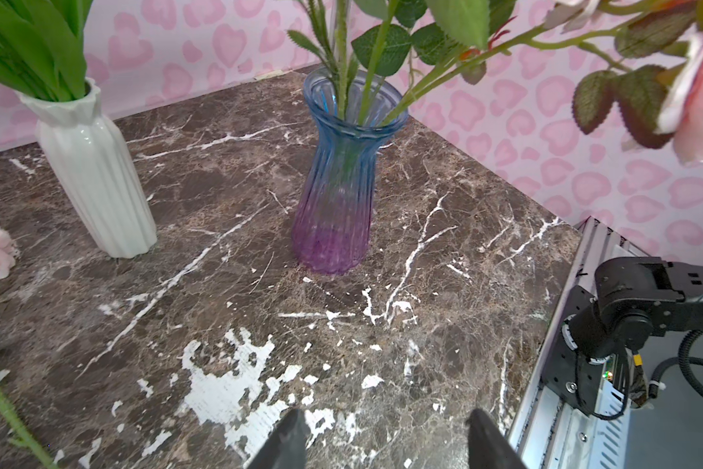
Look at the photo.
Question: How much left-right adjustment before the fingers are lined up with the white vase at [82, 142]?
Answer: 26.0 cm left

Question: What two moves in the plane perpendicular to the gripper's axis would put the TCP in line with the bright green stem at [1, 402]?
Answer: 32.3 cm left, 14.8 cm down

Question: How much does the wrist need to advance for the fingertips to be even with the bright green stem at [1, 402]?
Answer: 12.3 cm

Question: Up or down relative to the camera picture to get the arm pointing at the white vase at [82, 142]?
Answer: Up

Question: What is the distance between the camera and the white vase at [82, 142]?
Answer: 27.9 cm

